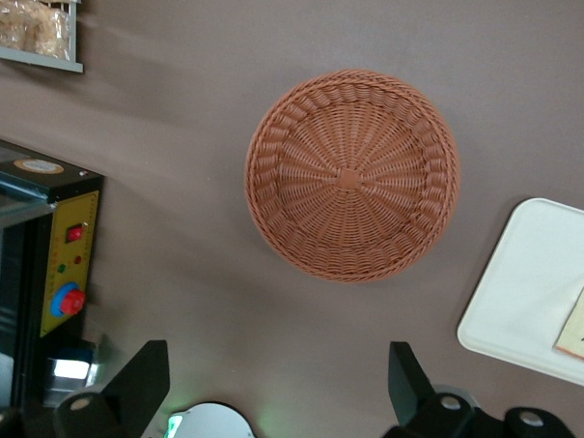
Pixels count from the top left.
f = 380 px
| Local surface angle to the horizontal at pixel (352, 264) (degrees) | 47 deg |
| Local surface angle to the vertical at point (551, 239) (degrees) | 89 deg |
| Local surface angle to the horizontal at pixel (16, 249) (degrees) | 10 deg |
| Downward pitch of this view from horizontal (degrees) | 72 deg |
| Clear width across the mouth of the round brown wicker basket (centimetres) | 27.6 centimetres |
